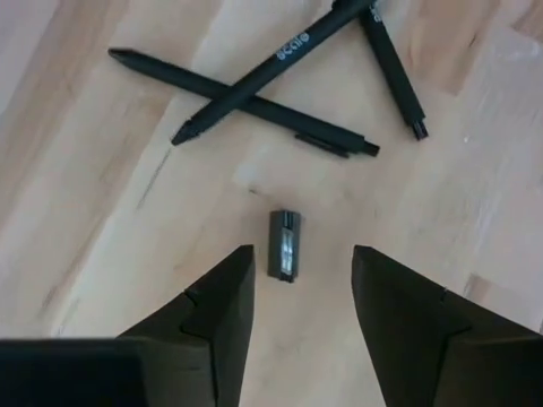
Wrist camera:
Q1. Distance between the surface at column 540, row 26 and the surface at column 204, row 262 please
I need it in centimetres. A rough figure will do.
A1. It comes to 22 cm.

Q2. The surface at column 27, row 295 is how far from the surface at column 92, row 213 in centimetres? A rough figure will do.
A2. Estimated: 5 cm.

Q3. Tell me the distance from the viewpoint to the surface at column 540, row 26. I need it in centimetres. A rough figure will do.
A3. Depth: 19 cm.

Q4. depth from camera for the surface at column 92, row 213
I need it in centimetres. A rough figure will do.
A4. Maybe 18 cm.

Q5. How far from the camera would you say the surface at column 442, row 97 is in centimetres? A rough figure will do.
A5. The surface at column 442, row 97 sits about 19 cm away.

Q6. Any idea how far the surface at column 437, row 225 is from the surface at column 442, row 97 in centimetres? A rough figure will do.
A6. Around 7 cm.

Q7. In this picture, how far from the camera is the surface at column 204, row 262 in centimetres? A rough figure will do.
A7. Looks like 18 cm.

